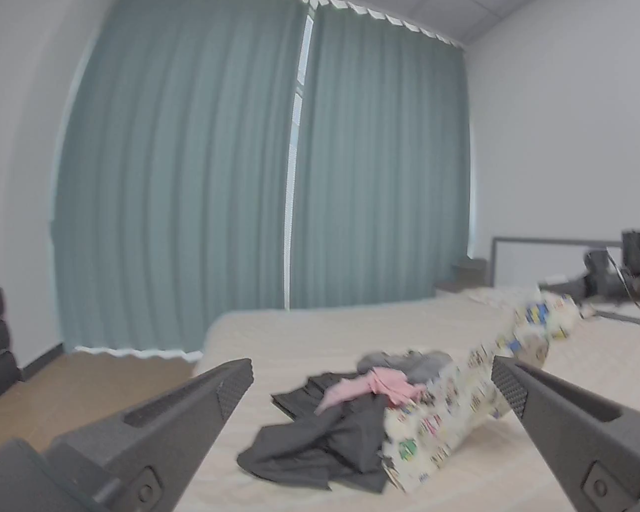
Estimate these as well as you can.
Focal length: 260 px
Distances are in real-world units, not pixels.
Prompt: Please give distance of the spot at <241, 48> from the spot at <468, 199>.
Response: 2.24 m

Prompt: Depth of the spot at <523, 146> from the viewer?
Response: 1.44 m

Prompt: The spot at <241, 48> is how far from the camera?
Response: 1.51 m

